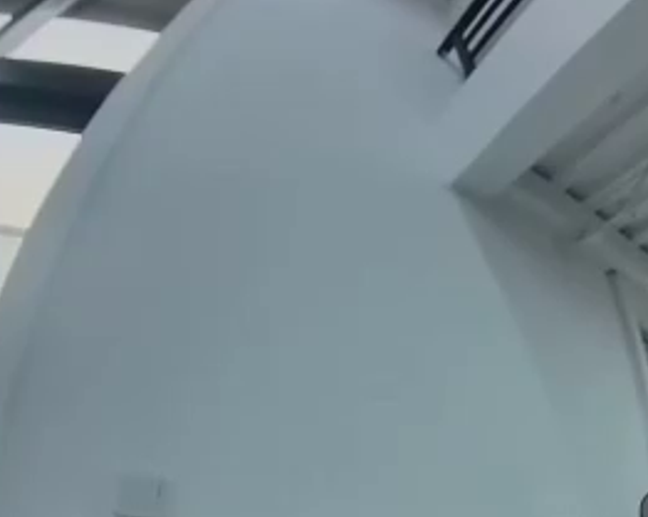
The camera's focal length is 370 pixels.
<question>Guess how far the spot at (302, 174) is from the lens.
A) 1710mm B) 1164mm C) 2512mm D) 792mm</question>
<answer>B</answer>
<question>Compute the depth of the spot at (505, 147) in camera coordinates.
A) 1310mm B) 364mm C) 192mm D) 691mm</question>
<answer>A</answer>
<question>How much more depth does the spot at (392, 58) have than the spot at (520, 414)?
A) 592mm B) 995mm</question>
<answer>B</answer>
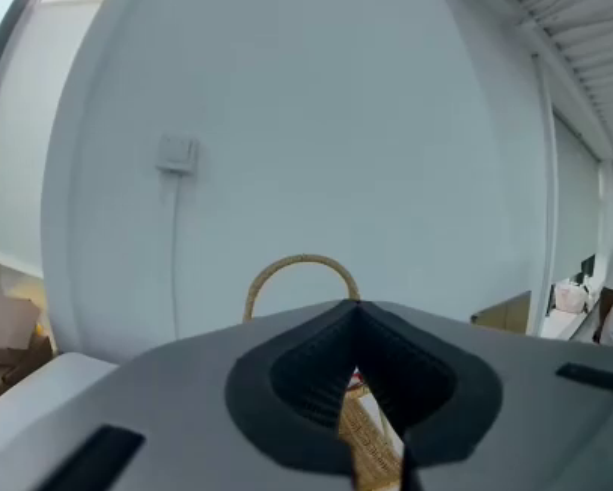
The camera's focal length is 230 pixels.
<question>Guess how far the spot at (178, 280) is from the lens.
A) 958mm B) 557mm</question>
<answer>B</answer>
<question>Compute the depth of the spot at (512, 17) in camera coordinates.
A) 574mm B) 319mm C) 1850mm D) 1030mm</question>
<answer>A</answer>
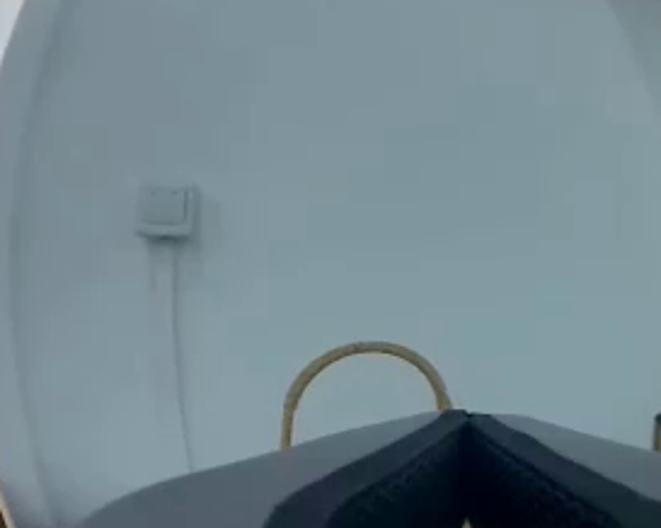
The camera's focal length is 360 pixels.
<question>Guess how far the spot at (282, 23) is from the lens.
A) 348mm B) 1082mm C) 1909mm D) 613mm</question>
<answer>D</answer>
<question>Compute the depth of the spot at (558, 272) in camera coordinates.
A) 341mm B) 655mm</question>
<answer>B</answer>
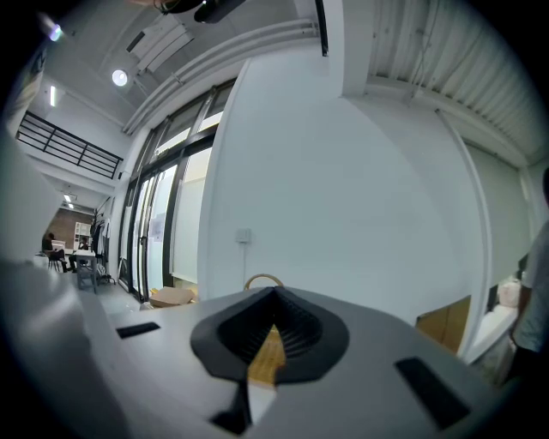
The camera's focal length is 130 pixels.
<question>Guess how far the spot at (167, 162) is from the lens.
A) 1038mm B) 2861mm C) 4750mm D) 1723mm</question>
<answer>D</answer>
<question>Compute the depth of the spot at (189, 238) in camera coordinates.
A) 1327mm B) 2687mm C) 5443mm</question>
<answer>A</answer>
